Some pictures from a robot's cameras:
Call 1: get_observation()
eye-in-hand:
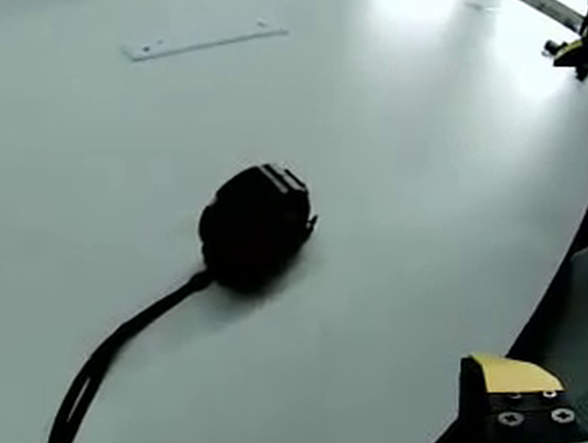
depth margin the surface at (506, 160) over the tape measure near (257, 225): 10.0in
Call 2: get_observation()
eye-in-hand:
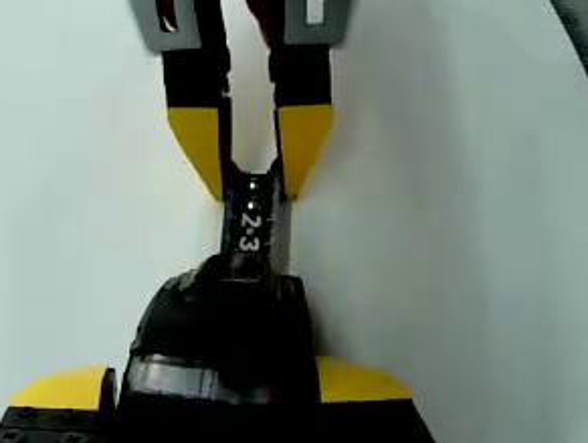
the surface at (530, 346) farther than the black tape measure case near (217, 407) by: 3.3in
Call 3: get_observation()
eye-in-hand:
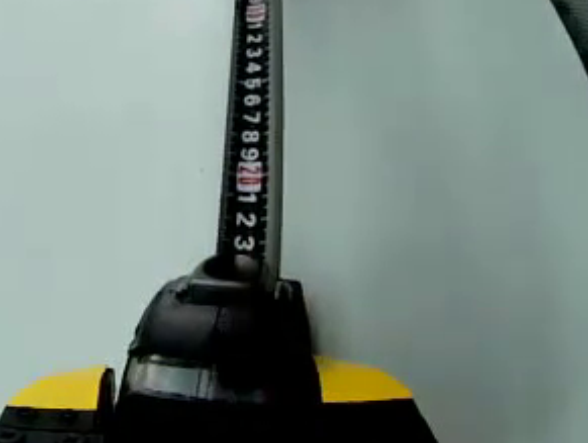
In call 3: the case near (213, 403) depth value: 3.2in
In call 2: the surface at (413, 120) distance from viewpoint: 8.1in
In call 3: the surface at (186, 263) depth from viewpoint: 7.1in
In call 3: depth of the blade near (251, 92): 8.2in
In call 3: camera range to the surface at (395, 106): 8.3in
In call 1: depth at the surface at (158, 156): 16.7in
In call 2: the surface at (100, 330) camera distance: 6.6in
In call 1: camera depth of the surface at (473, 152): 21.8in
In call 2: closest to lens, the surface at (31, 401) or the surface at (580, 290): The surface at (31, 401)
